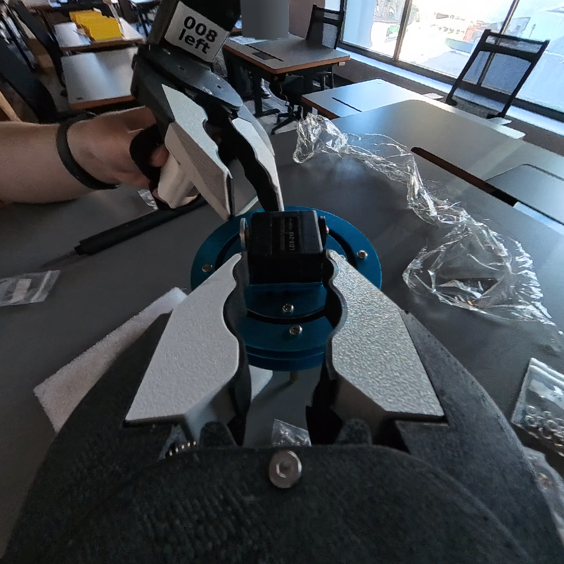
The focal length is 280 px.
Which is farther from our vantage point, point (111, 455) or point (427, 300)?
point (427, 300)

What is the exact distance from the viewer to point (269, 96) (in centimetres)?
372.8

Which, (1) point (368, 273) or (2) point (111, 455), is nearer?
(2) point (111, 455)

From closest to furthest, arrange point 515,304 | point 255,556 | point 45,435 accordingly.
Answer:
point 255,556 < point 45,435 < point 515,304

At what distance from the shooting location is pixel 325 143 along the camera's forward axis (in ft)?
1.295

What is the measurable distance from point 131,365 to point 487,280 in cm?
29.5

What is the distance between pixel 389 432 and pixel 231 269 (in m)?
0.080

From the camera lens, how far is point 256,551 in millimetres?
42

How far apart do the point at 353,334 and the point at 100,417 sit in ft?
0.222

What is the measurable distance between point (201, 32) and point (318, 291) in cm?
20.9

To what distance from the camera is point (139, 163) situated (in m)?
0.202

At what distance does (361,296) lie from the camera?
99 millimetres

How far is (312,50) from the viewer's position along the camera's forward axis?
242.8 centimetres

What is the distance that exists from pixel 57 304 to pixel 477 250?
0.399 meters

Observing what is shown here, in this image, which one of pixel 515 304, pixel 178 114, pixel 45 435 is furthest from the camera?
pixel 515 304

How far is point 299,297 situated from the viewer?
16.0 cm

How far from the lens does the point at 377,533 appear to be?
0.043m

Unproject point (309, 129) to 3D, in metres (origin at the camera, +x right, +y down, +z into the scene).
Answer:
(0.039, -0.212, 0.374)

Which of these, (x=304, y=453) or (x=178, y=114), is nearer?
(x=304, y=453)

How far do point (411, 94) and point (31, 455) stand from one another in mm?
2559

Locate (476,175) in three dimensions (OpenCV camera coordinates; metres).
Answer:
(0.270, -0.148, 0.369)

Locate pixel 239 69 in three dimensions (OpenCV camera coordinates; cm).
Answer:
(-50.5, -261.5, 333.0)

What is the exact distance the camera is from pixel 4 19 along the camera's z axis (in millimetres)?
4092
